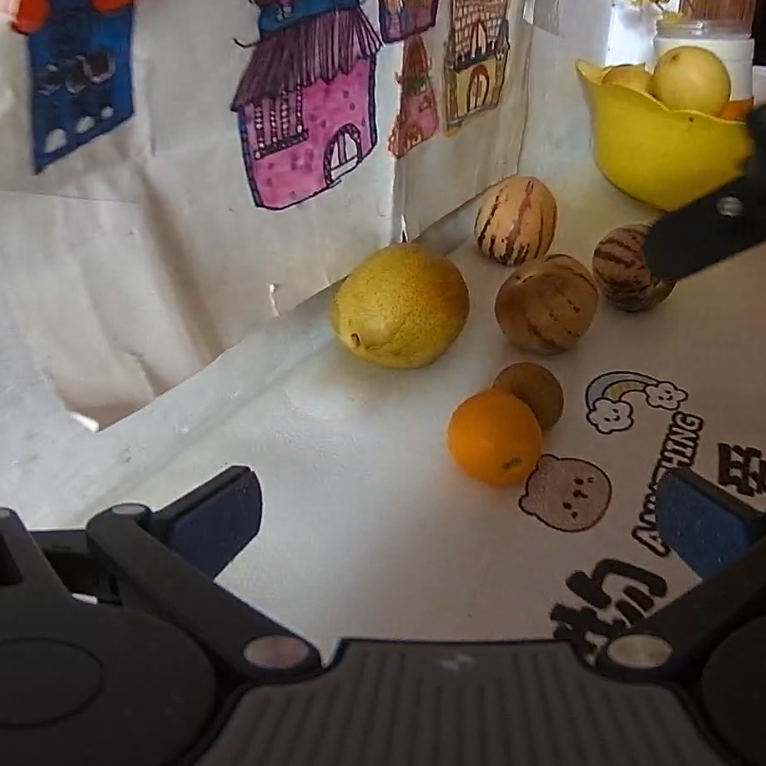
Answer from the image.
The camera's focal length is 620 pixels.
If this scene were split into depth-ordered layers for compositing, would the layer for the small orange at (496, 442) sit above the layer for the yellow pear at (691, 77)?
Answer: Yes.
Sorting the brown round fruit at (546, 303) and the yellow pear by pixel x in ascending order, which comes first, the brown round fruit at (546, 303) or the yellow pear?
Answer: The brown round fruit.
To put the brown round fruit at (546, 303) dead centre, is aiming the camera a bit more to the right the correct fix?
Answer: Yes.
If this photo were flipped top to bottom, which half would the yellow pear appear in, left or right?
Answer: Right.
